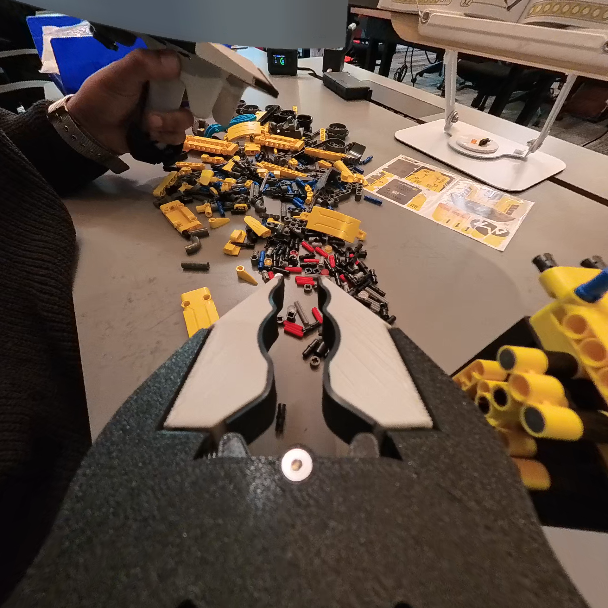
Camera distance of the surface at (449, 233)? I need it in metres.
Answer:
Roughly 0.28 metres.
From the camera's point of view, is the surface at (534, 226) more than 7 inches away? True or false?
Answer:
True.
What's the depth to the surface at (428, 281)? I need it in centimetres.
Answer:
Roughly 24 centimetres.
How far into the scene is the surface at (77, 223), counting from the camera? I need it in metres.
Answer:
Roughly 0.28 metres.
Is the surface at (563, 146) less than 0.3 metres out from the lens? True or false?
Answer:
False.
